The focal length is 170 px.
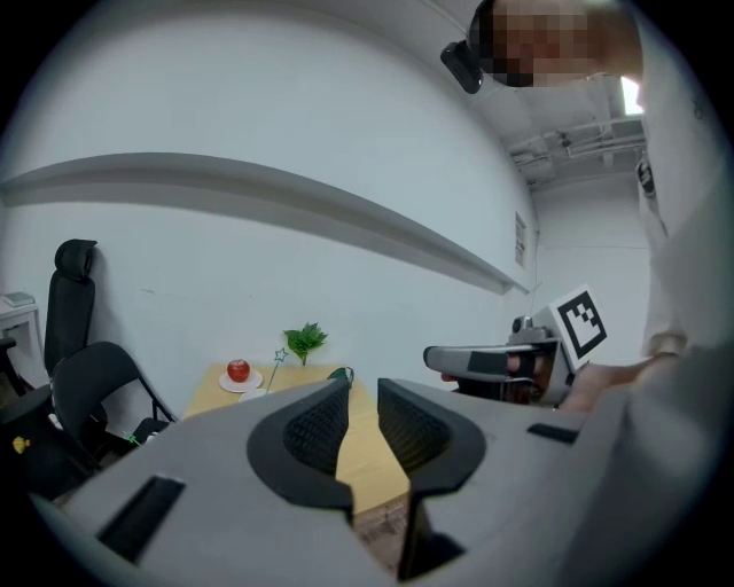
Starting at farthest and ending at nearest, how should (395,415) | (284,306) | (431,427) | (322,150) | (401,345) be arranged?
1. (401,345)
2. (284,306)
3. (322,150)
4. (395,415)
5. (431,427)

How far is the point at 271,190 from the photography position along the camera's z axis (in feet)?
2.001

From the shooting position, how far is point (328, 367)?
782 mm

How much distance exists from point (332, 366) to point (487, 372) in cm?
77.6

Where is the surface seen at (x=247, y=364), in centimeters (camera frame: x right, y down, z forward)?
(-43.5, 25.7, 53.0)

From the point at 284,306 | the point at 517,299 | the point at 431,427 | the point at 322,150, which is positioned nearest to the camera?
the point at 431,427

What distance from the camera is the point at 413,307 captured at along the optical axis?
1.020m

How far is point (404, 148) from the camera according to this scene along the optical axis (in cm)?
70.3

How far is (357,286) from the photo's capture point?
32.97 inches

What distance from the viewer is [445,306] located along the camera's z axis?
116.7 cm

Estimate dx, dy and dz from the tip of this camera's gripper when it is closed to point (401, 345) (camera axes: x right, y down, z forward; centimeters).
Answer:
(20.4, 26.3, 89.8)

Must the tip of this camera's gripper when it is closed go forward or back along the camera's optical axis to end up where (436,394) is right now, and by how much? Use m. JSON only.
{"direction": "back", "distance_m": 0.028}

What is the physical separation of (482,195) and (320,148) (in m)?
1.187

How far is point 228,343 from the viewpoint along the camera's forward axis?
0.592m

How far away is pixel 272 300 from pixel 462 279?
128.4cm

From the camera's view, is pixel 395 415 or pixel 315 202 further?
pixel 315 202

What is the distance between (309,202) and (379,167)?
1.113 feet

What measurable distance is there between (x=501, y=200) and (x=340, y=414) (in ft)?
6.423

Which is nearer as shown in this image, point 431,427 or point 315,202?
point 431,427

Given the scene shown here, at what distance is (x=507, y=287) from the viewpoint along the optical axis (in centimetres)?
169.8

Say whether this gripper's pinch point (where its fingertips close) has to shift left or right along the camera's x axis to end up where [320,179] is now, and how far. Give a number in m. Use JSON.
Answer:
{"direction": "left", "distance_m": 0.174}

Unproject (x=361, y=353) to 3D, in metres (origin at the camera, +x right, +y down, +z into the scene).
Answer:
(-0.027, 0.319, 0.883)

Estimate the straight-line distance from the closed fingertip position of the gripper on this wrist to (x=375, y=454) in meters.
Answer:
0.435

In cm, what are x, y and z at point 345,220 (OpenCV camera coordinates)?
(-10.0, -34.5, 77.7)

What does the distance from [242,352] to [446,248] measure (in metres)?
1.247

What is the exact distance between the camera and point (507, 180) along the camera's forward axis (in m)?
1.346

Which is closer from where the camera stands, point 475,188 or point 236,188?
point 236,188
